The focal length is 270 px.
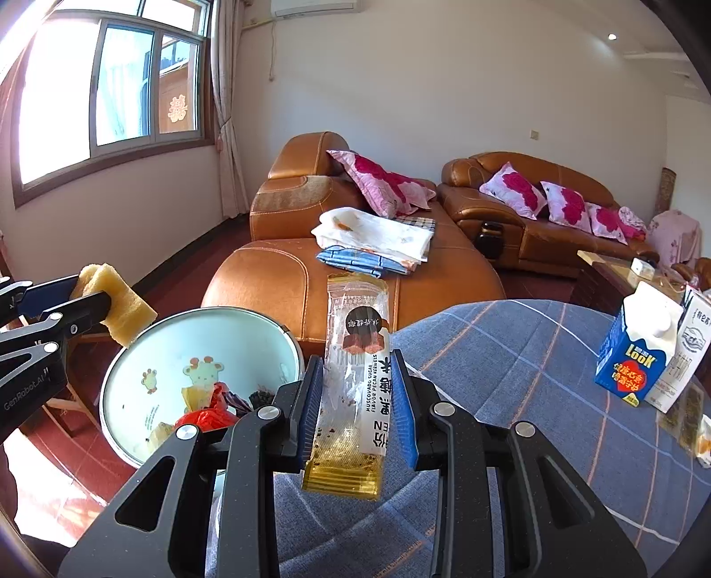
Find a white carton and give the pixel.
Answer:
(685, 351)

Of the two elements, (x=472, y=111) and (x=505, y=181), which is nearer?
(x=505, y=181)

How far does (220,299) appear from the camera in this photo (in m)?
0.792

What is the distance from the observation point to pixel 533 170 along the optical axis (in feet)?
6.015

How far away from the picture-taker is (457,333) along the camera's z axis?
252 mm

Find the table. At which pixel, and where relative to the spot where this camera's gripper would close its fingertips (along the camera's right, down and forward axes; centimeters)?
(511,355), offset (15.2, 2.5, 9.7)

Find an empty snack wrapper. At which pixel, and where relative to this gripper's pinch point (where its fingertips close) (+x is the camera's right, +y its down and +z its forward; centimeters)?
[356, 355], offset (0.1, -0.9, -1.1)

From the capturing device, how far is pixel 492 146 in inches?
80.75

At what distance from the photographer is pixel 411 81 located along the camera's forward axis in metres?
1.859

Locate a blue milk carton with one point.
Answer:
[635,351]

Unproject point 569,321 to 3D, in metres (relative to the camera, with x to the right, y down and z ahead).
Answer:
(0.273, 0.037, 0.262)

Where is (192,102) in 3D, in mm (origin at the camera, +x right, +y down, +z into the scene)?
(-1366, -1624, 1639)

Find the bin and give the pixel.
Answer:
(133, 360)

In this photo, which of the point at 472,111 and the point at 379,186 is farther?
the point at 472,111

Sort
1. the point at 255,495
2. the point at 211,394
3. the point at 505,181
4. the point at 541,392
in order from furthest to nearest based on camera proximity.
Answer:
1. the point at 505,181
2. the point at 211,394
3. the point at 541,392
4. the point at 255,495

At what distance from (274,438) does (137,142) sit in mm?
2004

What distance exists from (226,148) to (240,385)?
2.355 m

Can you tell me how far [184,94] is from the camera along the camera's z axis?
1533 mm

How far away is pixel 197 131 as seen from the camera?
1.776 meters

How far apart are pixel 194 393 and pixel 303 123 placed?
249.4 cm

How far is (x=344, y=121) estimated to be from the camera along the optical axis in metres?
2.114

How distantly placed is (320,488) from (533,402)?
0.195m

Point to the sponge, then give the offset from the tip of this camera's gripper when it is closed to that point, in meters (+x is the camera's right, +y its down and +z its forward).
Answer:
(118, 302), offset (-0.140, -0.030, -0.010)
